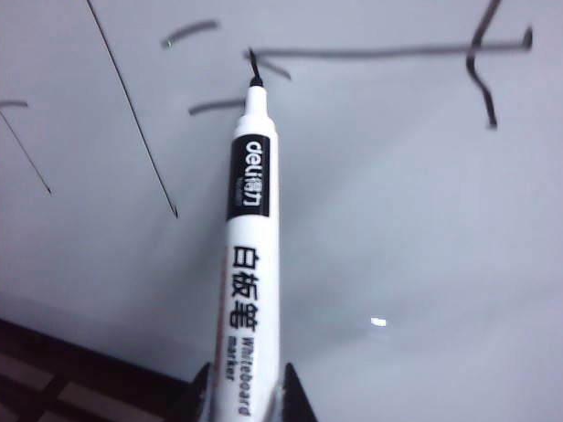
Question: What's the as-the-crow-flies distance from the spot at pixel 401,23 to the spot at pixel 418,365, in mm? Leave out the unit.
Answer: 183

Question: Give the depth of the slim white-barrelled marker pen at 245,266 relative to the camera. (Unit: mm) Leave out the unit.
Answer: 101

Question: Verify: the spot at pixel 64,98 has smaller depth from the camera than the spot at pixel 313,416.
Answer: no

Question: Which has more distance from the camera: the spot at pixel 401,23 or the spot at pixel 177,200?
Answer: spot at pixel 177,200

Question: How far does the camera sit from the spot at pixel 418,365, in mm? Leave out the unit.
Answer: 229

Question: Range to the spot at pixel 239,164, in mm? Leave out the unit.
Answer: 116

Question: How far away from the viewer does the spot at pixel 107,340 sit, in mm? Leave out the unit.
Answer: 417

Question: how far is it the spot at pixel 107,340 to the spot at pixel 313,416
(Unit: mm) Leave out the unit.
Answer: 387

